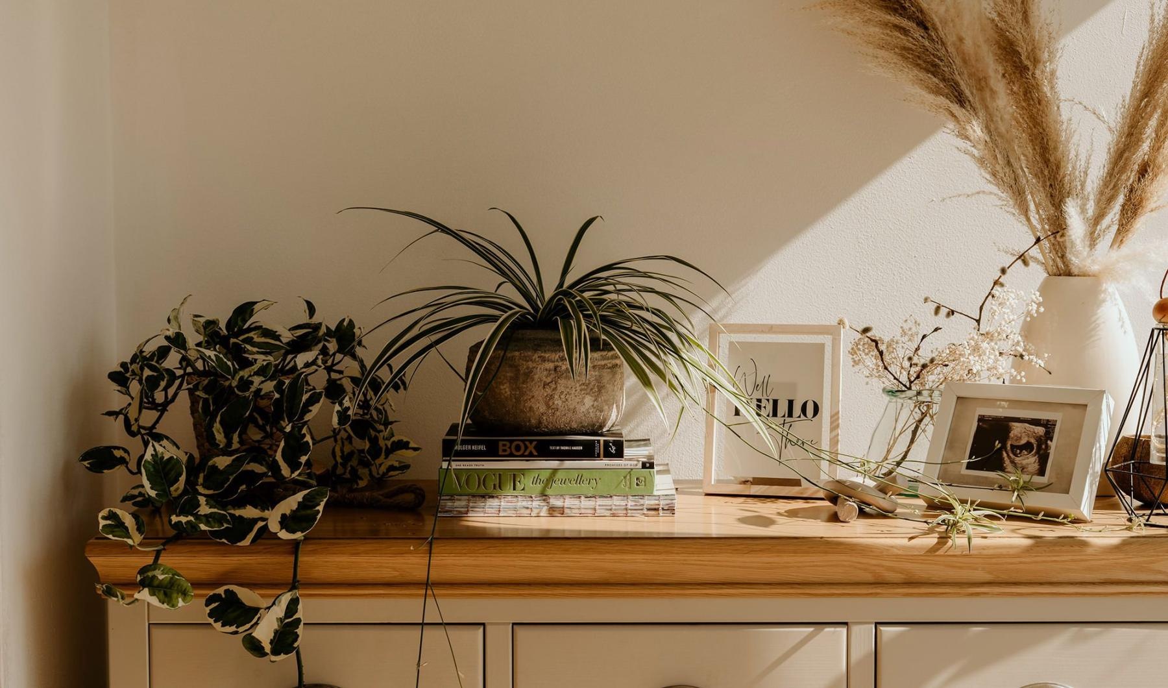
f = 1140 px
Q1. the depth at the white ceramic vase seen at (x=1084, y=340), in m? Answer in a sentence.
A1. Seen from the camera, the white ceramic vase seen at (x=1084, y=340) lies at a depth of 1.73 m.

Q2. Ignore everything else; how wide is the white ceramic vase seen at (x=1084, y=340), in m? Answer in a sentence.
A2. The real width of the white ceramic vase seen at (x=1084, y=340) is roughly 0.18 m.

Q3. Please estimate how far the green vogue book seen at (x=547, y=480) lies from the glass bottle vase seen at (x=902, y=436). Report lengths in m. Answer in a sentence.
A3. In the real scene, the green vogue book seen at (x=547, y=480) and the glass bottle vase seen at (x=902, y=436) are separated by 0.59 m, point to point.

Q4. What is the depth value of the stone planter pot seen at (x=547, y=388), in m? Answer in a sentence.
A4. From the viewpoint of this photo, the stone planter pot seen at (x=547, y=388) is 1.61 m away.

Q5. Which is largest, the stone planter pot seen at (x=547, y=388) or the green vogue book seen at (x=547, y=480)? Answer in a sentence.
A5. Judging true size, the larger of the stone planter pot seen at (x=547, y=388) and the green vogue book seen at (x=547, y=480) is the green vogue book.

